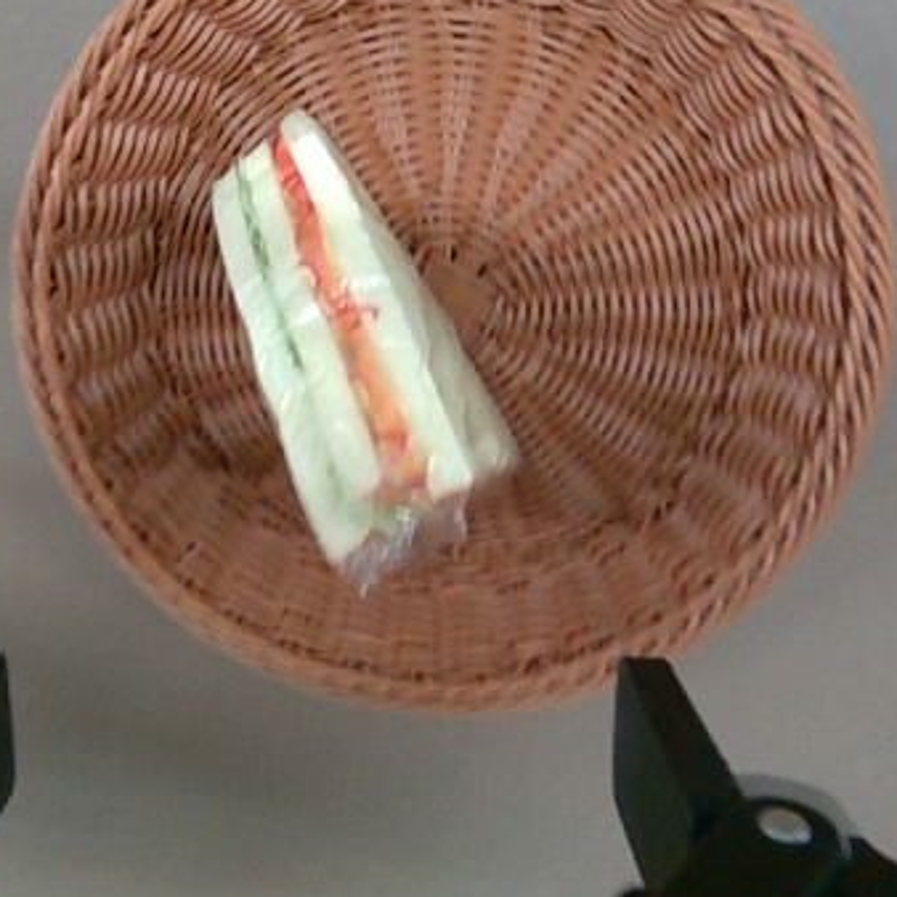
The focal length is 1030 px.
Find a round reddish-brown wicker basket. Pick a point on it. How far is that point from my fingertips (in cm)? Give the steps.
Where the fingertips would meet: pixel (321, 672), depth ≈ 16.3 cm
Round reddish-brown wicker basket: pixel (611, 144), depth ≈ 36.3 cm
Forward = object depth - fingertip depth = 36.3 - 16.3 = 20.0 cm
Right of the fingertips ≈ 8.8 cm
Down from the fingertips ≈ -12.2 cm
Straight-line distance = sqrt(forward^2 + right^2 + down^2) = sqrt(20.0^2 + 8.8^2 + (-12.2)^2) = 25.0 cm
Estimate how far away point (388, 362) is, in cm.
29.8
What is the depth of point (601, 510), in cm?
40.0
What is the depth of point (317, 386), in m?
0.301
